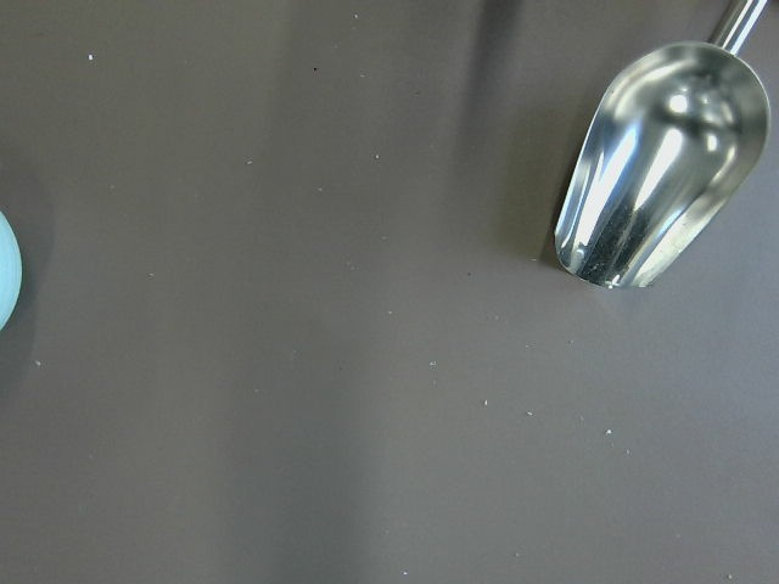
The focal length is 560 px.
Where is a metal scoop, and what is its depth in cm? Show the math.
Pixel: (663, 164)
Endpoints: (607, 88), (734, 190)
Apparent size = √((734 - 607)² + (190 - 88)²) = 163 px
True size ≈ 9.9 cm
Distance = focal length · true size / apparent size = 560 · 9.9 / 163 = 34.0 cm
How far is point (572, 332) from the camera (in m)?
0.369
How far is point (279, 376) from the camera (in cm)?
37.1
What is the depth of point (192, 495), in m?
0.372
